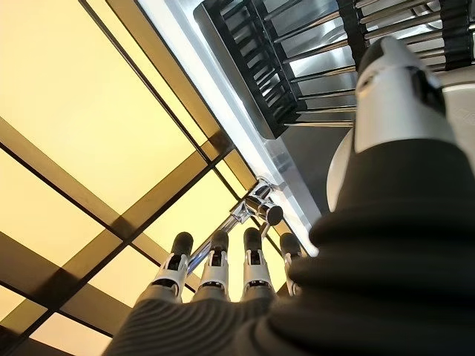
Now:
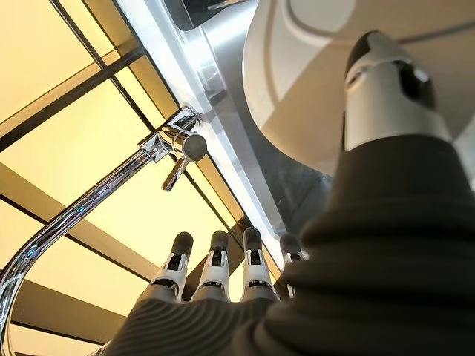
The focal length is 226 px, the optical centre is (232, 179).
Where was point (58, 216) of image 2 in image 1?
hidden
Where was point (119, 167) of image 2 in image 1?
[217, 231]
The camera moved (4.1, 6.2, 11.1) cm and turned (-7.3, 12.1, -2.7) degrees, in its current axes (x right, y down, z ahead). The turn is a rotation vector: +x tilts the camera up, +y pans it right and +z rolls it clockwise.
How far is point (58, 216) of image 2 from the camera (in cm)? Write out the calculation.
Same point in image 1: hidden, so can't triangulate
Depth ≈ 32.4 cm
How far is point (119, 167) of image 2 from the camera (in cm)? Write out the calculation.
Same point in image 1: (217, 231)
Lens distortion: small
With the camera's turn undone = (217, 231) rotated by (7.3, -12.1, 2.7) degrees = (167, 201)
Disparity in x = 167 - 119 = 48 px
Pixels from centre = 167 - 232 = -65 px
Depth = (focal length * move right - pixels from centre * move ahead) / disparity = (226 * 4.1 - (-65) * 11.1) / 48 = (926.6 - (-721.5)) / 48 = 1648.1 / 48 = 34.3 cm
